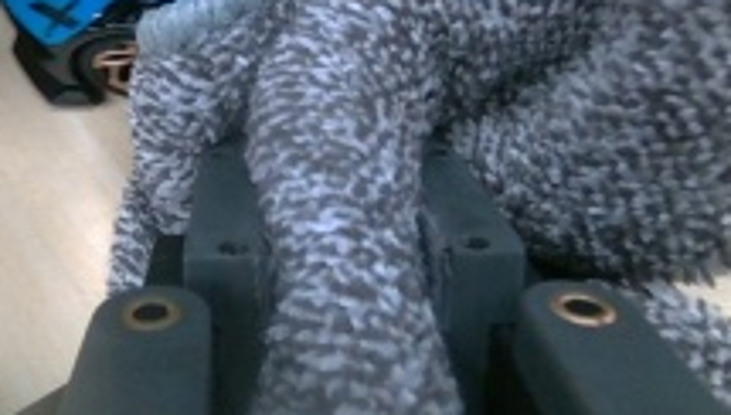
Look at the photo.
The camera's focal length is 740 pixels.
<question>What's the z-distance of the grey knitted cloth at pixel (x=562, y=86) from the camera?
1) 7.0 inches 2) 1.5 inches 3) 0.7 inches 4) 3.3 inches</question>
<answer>4</answer>
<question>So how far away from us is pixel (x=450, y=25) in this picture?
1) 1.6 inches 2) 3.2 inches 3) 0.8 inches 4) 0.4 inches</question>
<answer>2</answer>
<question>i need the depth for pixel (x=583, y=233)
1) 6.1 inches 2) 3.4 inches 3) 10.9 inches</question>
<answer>2</answer>
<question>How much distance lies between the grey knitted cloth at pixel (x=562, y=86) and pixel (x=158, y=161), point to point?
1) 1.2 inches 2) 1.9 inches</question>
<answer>2</answer>
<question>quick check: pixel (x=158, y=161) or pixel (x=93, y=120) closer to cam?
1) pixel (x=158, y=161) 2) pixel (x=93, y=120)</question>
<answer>1</answer>
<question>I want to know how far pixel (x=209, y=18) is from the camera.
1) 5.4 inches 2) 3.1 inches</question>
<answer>2</answer>
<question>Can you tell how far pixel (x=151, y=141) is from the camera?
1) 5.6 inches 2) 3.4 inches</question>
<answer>2</answer>
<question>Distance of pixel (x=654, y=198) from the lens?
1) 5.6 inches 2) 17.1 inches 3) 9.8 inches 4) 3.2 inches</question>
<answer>4</answer>
